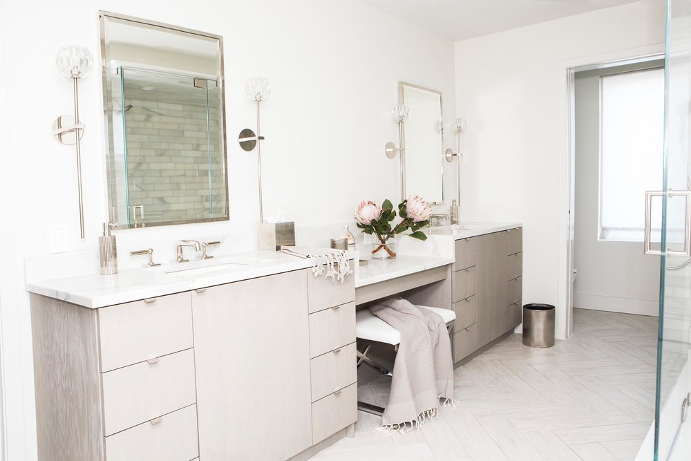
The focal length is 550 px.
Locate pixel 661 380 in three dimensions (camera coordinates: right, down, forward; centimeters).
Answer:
(105, 50, 182)

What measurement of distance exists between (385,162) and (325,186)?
62cm

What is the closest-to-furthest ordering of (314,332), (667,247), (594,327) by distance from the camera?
(667,247), (314,332), (594,327)

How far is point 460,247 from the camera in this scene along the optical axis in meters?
3.34

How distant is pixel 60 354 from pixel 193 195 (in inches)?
34.7

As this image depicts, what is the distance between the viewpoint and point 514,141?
423cm

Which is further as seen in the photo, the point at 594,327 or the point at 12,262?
the point at 594,327

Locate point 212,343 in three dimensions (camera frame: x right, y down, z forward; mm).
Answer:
(-460, 390, 1894)

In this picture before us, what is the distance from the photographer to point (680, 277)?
6.33ft

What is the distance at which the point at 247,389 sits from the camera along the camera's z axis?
2018mm

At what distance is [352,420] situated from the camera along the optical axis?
8.22ft

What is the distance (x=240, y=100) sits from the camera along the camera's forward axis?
2.59 meters

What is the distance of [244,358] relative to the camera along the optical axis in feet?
6.57

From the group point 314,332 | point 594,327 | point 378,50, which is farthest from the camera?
point 594,327

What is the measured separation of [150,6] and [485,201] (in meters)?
2.95

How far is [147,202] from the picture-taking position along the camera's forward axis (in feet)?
7.31

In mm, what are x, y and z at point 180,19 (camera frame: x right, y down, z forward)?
(-707, -904, 2348)

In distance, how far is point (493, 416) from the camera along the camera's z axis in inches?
107

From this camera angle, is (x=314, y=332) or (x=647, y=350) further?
(x=647, y=350)

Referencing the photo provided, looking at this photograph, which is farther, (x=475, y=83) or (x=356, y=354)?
(x=475, y=83)

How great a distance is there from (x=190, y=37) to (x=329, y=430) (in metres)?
1.81

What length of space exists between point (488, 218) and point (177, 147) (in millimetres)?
2794

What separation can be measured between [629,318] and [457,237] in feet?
7.35
